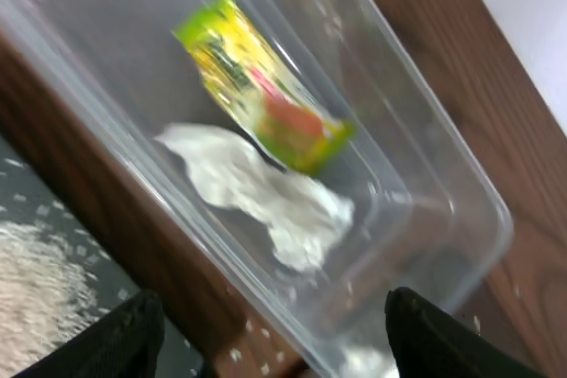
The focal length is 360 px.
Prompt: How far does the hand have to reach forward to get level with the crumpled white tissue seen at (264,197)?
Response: Around 135 mm to go.

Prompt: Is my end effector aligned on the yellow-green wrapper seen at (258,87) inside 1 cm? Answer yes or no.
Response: No

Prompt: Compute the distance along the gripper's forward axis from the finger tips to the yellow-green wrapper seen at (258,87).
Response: 169 mm in the pointing direction.

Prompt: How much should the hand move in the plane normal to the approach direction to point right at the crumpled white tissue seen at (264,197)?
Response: Move 5 mm left and 41 mm down.

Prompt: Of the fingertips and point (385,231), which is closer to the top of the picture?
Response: Point (385,231) is closer to the top edge than the fingertips.

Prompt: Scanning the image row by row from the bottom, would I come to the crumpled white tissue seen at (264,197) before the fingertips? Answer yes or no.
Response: No.

